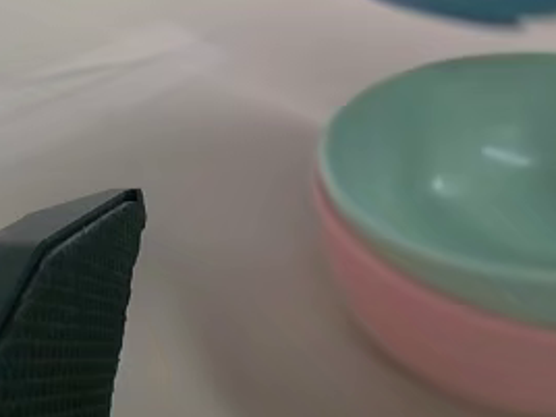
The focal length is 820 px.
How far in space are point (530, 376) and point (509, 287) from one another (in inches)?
1.27

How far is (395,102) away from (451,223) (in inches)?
1.85

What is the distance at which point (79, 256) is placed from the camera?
0.08m

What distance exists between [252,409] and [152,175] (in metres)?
0.14

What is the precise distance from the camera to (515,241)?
0.28 metres

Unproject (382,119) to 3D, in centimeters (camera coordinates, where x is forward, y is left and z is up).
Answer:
(28.2, -3.7, 3.1)

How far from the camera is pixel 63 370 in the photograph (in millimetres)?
79

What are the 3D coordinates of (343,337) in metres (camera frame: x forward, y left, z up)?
(0.266, -0.021, -0.041)

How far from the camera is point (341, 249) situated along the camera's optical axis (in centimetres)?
22.7

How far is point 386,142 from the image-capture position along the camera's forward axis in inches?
11.13

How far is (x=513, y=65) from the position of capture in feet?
0.97

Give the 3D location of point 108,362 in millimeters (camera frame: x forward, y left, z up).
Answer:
(92, 18, -17)

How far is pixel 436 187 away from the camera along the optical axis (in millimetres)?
294

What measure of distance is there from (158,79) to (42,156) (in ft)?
0.31

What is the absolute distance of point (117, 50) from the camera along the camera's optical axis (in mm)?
459

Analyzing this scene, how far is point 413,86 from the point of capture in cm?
28.9
